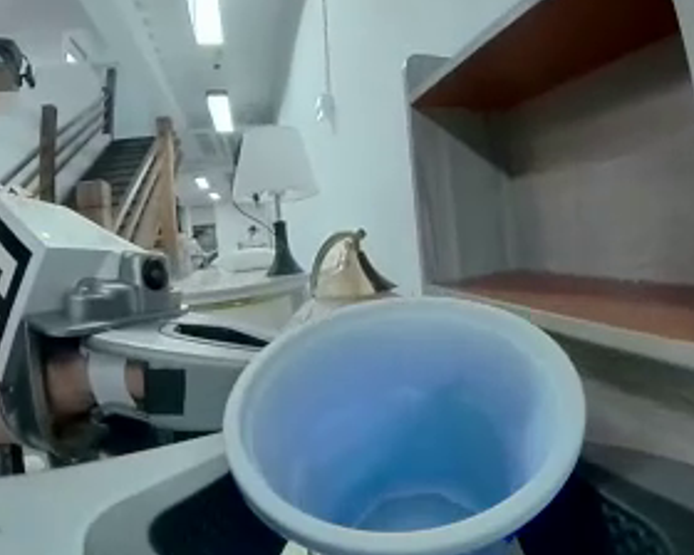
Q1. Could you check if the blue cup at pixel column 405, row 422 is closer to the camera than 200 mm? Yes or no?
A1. yes

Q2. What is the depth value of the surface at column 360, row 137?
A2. 104.1 cm

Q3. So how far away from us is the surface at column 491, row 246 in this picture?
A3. 42.3 cm

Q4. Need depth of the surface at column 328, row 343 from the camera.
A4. 10.0 cm

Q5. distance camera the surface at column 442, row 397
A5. 9.9 cm

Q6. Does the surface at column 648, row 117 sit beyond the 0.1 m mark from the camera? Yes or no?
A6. yes

